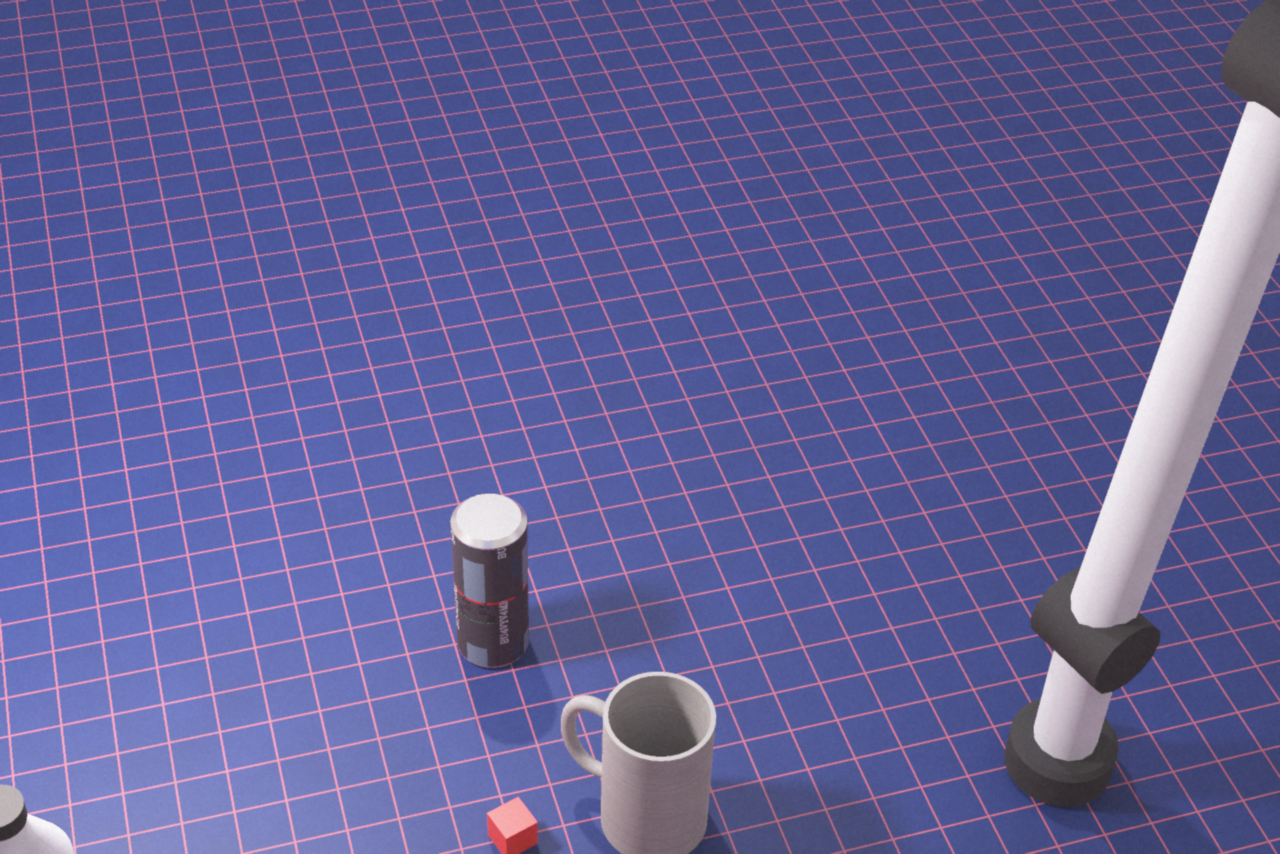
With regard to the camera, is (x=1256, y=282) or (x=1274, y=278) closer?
(x=1256, y=282)

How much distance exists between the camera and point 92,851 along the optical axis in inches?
52.01

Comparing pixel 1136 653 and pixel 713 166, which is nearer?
pixel 1136 653

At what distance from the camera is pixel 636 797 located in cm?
128.2

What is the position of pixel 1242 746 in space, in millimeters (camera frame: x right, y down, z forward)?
(431, 228, 1413)

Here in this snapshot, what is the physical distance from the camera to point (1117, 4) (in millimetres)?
2153

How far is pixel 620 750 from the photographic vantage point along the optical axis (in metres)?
1.26

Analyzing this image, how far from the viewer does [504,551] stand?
1362mm

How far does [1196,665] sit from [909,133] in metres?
0.70

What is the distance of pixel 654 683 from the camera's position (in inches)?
51.46

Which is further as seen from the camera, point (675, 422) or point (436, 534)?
point (675, 422)

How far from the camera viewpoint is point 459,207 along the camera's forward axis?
185.3cm

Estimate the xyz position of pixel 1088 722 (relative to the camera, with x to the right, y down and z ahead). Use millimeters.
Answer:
(301, 198, 1328)

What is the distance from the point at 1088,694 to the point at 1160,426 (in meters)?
0.23

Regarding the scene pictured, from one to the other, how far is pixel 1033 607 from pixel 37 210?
3.208 ft

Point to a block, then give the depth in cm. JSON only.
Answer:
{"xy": [512, 827], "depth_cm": 131.5}

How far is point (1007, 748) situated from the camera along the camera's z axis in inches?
54.50

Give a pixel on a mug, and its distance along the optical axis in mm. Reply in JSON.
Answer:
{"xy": [645, 785], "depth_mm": 1270}

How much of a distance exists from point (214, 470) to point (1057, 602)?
688 millimetres
